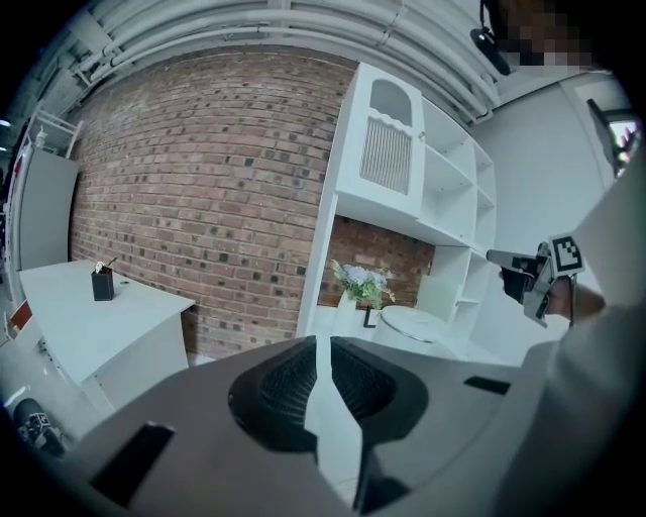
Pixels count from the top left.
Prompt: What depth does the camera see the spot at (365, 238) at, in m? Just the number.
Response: 0.750

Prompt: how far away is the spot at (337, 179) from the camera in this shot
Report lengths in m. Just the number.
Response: 0.379

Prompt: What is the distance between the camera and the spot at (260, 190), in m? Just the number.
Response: 0.626

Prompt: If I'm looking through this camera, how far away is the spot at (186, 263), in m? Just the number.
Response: 0.596

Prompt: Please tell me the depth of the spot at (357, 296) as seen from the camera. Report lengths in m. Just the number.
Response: 0.507

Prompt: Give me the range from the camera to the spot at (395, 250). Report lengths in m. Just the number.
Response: 0.791

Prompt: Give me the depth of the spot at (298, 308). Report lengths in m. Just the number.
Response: 0.736

